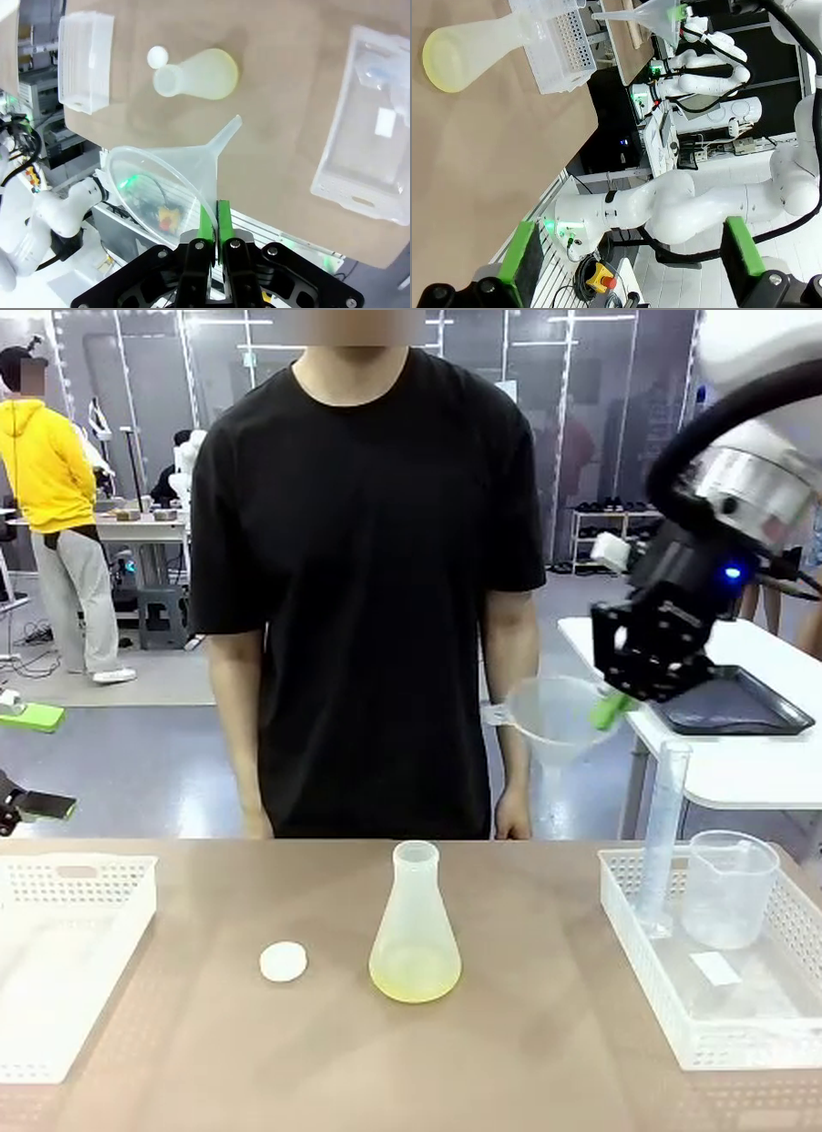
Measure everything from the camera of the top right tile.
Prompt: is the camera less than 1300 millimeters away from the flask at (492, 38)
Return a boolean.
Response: True

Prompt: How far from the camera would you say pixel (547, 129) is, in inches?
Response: 28.6

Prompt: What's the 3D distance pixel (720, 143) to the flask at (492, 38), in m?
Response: 4.667

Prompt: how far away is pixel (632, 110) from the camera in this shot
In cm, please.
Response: 196.4

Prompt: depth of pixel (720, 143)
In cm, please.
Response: 486.3

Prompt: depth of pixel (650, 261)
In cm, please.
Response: 348.0

